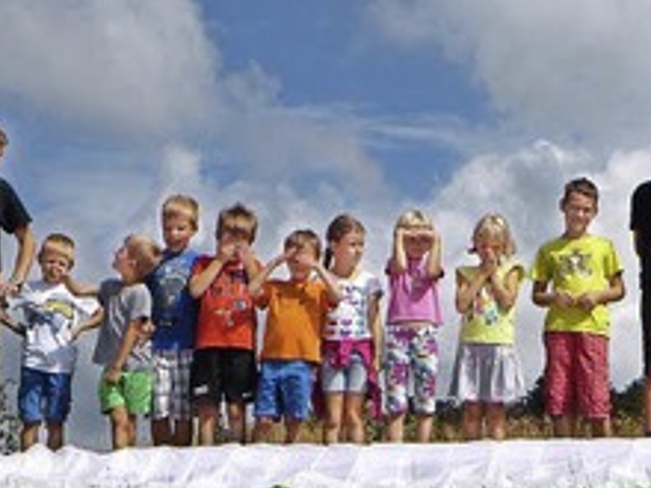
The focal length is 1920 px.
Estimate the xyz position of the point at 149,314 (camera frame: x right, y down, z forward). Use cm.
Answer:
(-124, 50, 1354)

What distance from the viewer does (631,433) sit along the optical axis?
16.5m

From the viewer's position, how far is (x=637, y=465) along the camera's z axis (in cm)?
1045

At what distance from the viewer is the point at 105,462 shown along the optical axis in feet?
38.3

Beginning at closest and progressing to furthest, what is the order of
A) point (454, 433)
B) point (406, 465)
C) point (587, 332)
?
point (406, 465) → point (587, 332) → point (454, 433)

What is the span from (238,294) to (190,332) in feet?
1.77

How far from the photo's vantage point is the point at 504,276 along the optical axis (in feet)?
44.3

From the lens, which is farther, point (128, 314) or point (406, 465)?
point (128, 314)

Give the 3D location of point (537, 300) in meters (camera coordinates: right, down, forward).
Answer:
(1.46, 0.39, 13.28)

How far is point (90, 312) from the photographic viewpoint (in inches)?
556

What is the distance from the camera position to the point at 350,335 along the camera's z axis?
13292 mm

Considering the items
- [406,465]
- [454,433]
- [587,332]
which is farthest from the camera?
[454,433]

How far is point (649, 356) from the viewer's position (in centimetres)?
1297

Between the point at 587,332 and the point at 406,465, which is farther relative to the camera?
the point at 587,332

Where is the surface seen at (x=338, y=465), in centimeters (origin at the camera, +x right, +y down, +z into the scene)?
(8, 127, 1094)

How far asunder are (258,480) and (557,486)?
66.4 inches

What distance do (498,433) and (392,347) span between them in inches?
37.9

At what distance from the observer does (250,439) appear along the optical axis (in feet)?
46.3

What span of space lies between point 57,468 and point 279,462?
1569 mm

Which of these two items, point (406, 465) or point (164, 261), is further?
point (164, 261)

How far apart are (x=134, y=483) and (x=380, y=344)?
9.82 feet

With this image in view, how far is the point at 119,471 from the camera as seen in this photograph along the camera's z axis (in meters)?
11.4

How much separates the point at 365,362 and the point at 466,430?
100 centimetres
